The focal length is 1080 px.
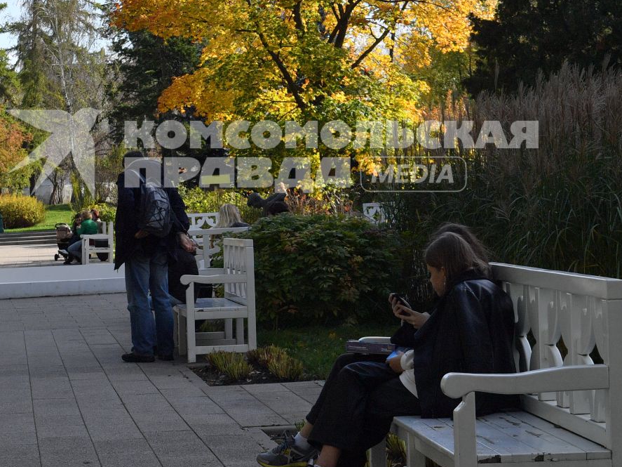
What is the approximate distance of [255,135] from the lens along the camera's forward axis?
1909 centimetres

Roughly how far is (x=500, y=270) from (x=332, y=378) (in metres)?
0.96

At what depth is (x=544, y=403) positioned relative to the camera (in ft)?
14.6

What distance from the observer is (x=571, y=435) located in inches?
163

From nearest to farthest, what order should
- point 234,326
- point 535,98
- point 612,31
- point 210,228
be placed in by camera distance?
point 535,98 → point 234,326 → point 210,228 → point 612,31

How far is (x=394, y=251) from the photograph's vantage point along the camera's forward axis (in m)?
10.9

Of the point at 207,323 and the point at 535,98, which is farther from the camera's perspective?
the point at 207,323

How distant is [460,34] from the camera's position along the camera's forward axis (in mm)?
19316

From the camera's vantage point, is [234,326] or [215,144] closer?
[234,326]

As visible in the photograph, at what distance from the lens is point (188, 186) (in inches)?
1150

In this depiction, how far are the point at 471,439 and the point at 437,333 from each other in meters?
0.68

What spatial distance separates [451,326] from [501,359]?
0.27 m

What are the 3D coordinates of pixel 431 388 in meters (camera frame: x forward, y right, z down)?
(4.41, 0.48, 0.62)

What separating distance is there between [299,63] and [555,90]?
31.5ft

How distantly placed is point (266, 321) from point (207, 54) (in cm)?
893

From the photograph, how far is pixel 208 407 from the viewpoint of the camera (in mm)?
7305

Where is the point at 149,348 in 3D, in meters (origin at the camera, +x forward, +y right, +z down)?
(9.51, -1.42, 1.01)

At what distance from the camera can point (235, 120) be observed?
63.0ft

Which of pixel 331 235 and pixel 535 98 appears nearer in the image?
pixel 535 98

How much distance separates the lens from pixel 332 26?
19356 mm

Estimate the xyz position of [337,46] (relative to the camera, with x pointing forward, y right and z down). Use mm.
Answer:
(18735, 468, -3268)

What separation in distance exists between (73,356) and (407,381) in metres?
5.99

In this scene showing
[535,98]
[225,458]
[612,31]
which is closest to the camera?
[225,458]
